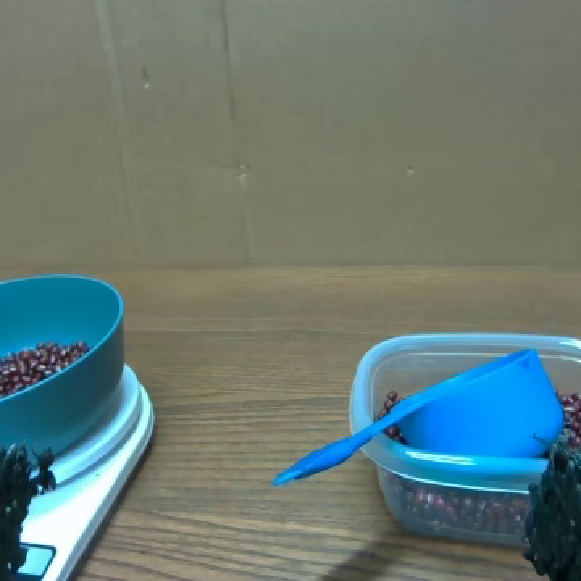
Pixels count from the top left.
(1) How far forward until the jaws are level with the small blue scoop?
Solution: 133 mm.
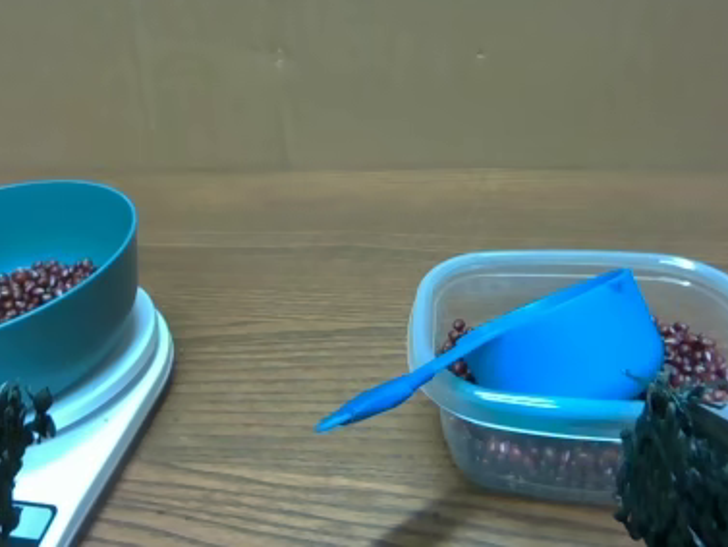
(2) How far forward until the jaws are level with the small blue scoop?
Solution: 132 mm.
